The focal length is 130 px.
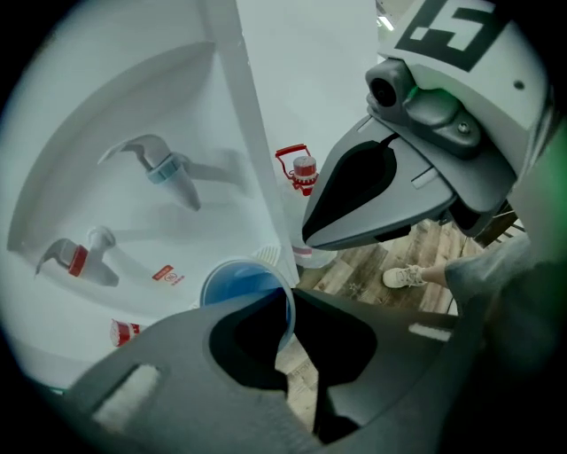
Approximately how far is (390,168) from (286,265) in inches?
13.15

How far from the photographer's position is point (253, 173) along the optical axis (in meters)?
0.14

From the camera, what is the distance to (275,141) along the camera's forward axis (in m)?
0.40

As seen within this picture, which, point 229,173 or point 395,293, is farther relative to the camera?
point 395,293

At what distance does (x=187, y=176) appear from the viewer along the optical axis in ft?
0.26

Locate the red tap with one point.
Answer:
(79, 258)

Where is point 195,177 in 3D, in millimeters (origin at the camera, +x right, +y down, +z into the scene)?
(-94, -49, 119)

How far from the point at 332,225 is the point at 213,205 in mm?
139

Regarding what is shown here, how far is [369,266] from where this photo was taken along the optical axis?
614 mm

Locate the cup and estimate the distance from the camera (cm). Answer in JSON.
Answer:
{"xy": [238, 285], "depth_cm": 11.9}

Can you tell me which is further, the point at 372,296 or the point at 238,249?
the point at 372,296

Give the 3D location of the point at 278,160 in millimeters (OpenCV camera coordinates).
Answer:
(-21, -196, 381)

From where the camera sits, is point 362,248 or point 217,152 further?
point 362,248

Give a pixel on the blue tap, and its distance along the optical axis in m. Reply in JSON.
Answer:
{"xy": [166, 170], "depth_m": 0.061}

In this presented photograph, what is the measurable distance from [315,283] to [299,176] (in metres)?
0.50

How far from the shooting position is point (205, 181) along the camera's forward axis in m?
0.13

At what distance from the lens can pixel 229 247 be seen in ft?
0.68

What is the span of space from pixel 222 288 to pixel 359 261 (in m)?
0.71

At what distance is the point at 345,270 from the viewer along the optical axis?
624 millimetres

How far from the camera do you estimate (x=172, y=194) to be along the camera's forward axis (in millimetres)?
74
